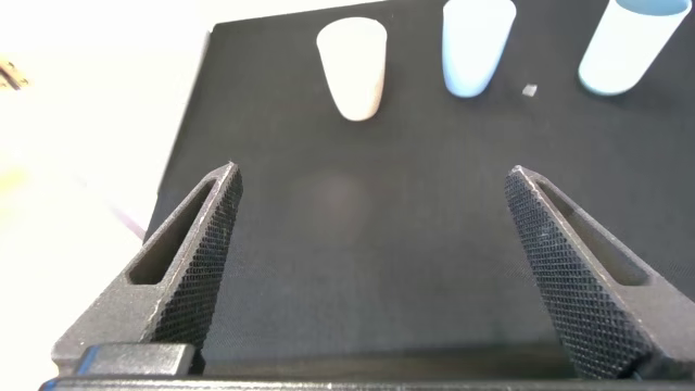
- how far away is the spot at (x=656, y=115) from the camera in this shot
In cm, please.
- About 40.4 cm
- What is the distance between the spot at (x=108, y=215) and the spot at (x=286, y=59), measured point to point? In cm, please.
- About 34.9 cm
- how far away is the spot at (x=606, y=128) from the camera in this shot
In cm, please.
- About 40.2 cm
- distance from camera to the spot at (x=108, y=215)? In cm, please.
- About 43.5 cm
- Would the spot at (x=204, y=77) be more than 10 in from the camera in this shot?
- Yes
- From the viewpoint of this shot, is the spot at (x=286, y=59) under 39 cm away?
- No
